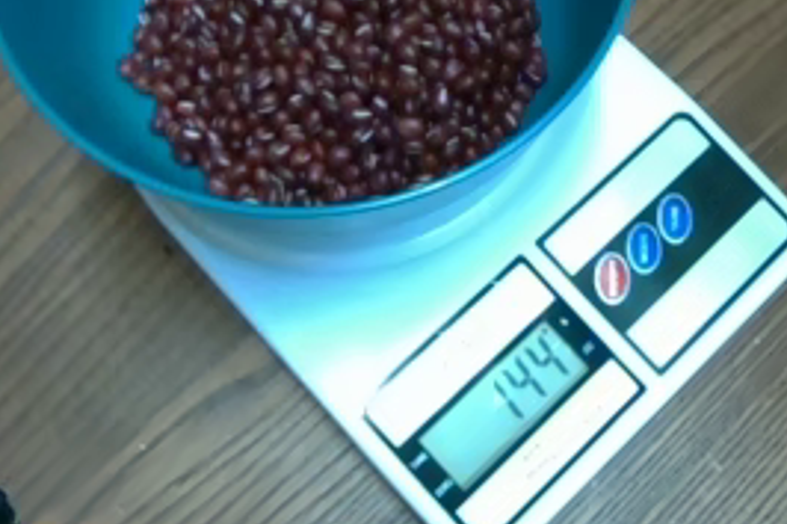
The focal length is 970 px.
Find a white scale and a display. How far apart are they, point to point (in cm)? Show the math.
White scale: at (489, 338), depth ≈ 29.1 cm
Display: at (525, 383), depth ≈ 28.9 cm
Difference in the image plane ≈ 1.7 cm
Depth difference = 29.1 − 28.9 = 0.2 cm
Straight-line distance = √(difference in the image plane² + depth difference²) = √(1.7² + 0.2²) = 1.7 cm
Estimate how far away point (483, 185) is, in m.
0.24
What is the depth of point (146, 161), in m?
0.27
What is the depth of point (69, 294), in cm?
30.9
